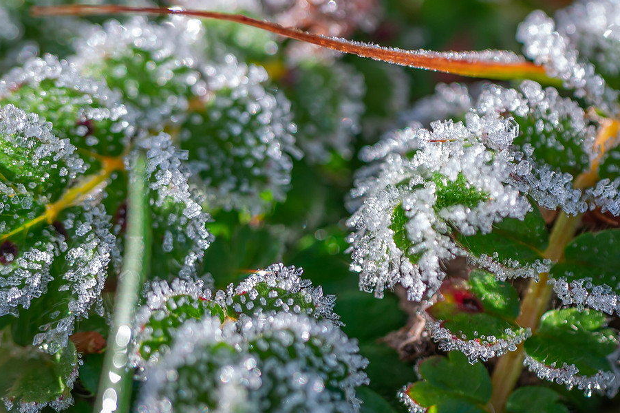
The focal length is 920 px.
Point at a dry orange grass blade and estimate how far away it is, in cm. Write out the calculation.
Pixel: (380, 51)
Endpoints: (36, 7), (558, 83)
Span in pixels = sqrt((558 - 36)**2 + (83 - 7)**2) = 528 px
Actual span ~ 3.2 cm
Depth = focal length * actual span / span in pixels = 920 * 3.2 / 528 = 5.6 cm
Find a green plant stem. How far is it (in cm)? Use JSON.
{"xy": [531, 314], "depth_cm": 5.3}
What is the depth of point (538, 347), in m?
0.051
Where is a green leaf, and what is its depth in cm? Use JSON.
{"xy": [69, 109], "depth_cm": 5.5}
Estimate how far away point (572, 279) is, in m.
0.052
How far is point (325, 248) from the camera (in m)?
0.058
